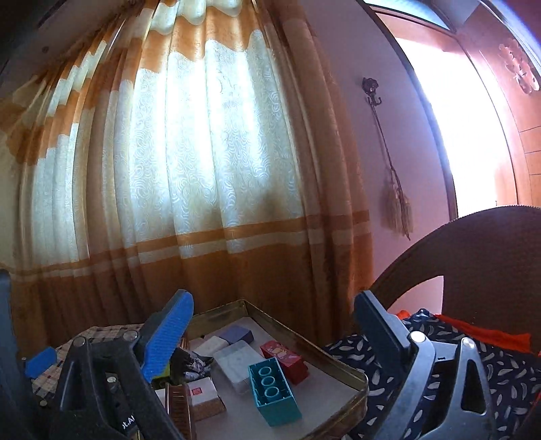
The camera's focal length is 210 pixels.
[request] Tell me the distance from the viewpoint to the tray at (301, 341). [mm] No need to be exact.
[reply] 220 millimetres.
[request] From this vantage point, how far off is the teal brick at (274, 392) (mm)? No need to be exact.
[reply] 149 millimetres.
[request] Which object has the greater depth, the point at (299, 114) or the point at (218, 316)?
[reply] The point at (299, 114).
[request] What's the spatial distance between the teal brick at (274, 392) and the tray at (301, 341) (mm)? No need to be exact.
[reply] 80 millimetres.
[request] Could you estimate how far the point at (247, 55) is from the camera (mm)? No need to be exact.
[reply] 535 millimetres.
